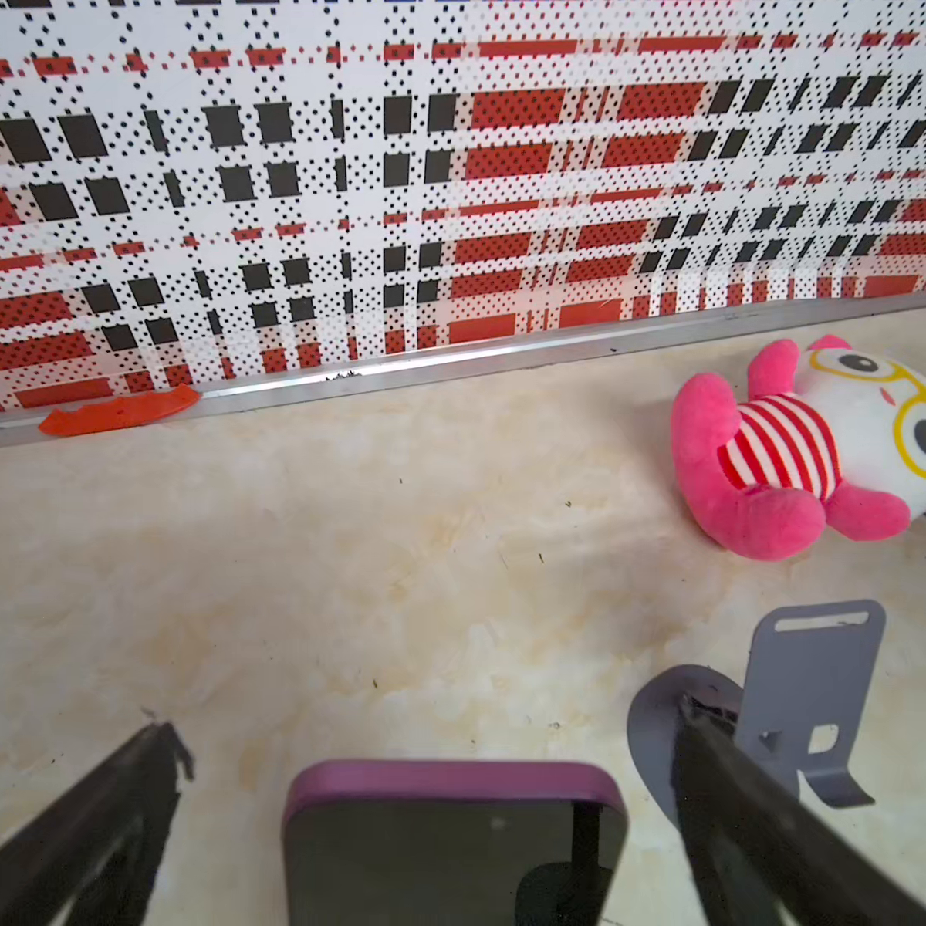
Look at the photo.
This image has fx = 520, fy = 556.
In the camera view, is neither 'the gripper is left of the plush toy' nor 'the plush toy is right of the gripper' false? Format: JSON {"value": "yes"}
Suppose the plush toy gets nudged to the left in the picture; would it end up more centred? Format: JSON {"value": "yes"}
